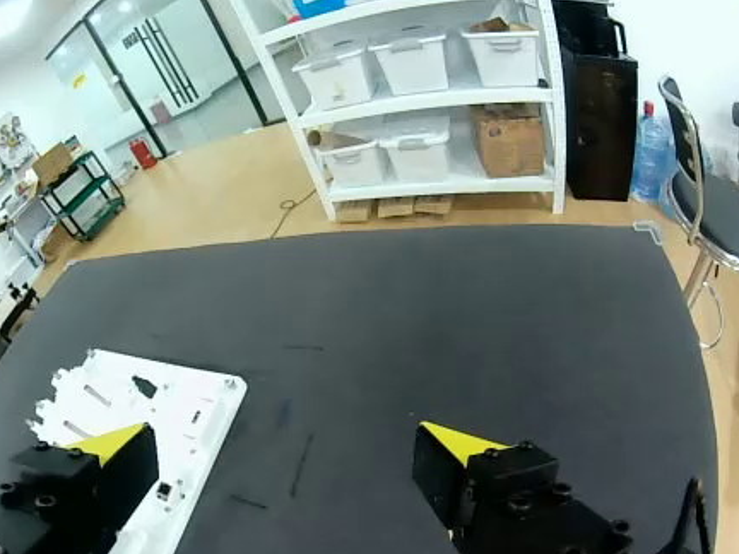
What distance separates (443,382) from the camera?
29.5 cm

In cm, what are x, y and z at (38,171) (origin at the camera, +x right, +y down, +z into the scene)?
(-282.9, -103.8, 209.6)

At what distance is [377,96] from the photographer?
1340 millimetres

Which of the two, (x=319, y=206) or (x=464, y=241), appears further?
(x=319, y=206)

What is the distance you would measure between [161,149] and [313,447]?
3.995m

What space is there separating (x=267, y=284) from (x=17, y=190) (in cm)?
390.5

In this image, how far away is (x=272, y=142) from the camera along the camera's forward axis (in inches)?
106.95

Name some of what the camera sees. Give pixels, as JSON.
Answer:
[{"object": "board", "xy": [192, 418]}]

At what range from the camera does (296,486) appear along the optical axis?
0.824 ft

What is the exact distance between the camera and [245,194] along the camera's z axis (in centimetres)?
217.3

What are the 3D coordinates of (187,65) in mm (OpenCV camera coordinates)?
(-1603, -2076, 2704)

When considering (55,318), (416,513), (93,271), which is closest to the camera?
(416,513)

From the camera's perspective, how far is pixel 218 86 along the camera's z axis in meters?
2.881

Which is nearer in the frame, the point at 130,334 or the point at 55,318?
the point at 130,334

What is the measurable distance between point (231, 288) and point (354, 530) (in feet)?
1.118

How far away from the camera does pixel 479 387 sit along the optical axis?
284 mm

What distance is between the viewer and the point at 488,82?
3.842 ft

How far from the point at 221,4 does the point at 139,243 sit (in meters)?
2.206
